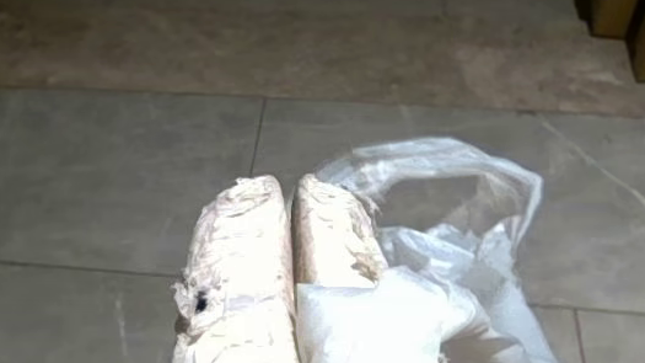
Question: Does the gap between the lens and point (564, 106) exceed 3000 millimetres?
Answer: no

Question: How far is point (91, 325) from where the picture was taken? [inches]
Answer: around 36.0 inches

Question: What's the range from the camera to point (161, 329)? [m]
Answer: around 0.923 metres

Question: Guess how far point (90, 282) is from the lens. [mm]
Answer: around 963 millimetres

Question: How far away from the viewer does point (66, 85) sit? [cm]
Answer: around 125.8 centimetres

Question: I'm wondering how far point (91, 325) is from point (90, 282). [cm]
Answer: around 6.8 centimetres

